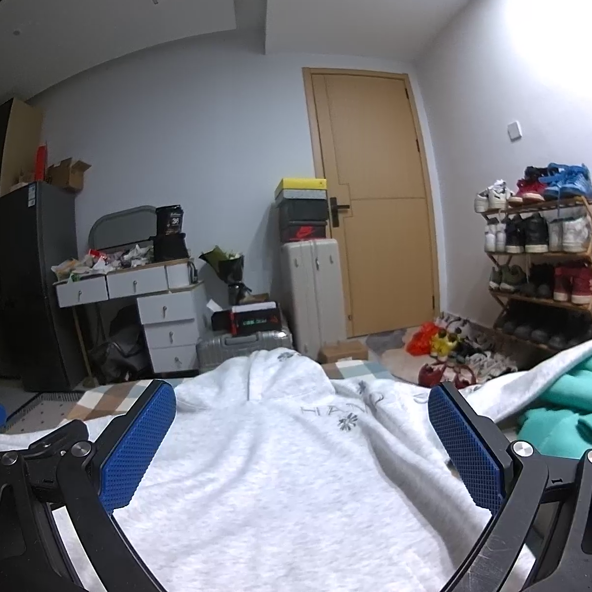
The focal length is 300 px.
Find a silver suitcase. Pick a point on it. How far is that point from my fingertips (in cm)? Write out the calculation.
Where the fingertips would meet: at (305, 375), depth ~ 12.9 cm
Silver suitcase: at (214, 349), depth ~ 136.9 cm
Ahead = object depth - fingertip depth = 136.9 - 12.9 = 124.0 cm
Right of the fingertips ~ -42.1 cm
Down from the fingertips ~ 23.6 cm
Total distance = sqrt(ahead**2 + right**2 + down**2) = sqrt(124.0**2 + (-42.1)**2 + 23.6**2) = 133.1 cm
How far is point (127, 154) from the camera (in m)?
1.724
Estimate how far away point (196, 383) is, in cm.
56.1
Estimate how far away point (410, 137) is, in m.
2.037
